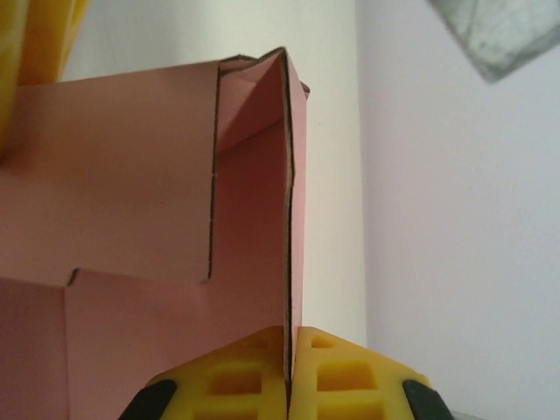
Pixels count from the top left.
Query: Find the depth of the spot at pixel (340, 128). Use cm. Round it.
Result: 43 cm
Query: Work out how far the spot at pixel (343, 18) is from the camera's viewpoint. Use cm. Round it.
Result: 42 cm
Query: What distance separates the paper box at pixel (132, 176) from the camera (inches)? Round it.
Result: 3 in
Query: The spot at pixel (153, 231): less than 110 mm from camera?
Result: Yes
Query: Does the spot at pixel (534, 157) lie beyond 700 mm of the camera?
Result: No
